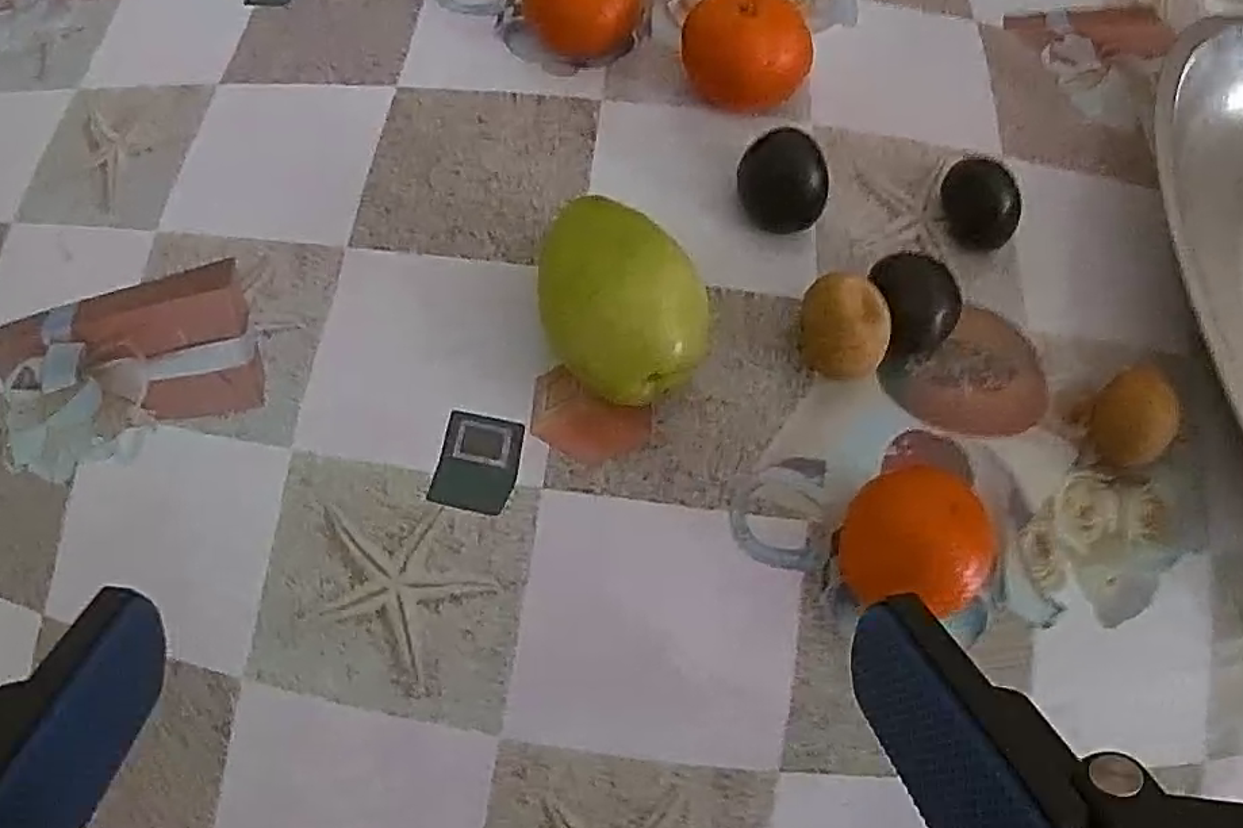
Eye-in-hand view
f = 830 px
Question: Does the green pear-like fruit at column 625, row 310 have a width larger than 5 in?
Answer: No.

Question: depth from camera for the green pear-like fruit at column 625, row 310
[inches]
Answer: 7.3

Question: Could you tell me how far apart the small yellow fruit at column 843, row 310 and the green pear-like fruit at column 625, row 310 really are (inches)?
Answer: 2.2

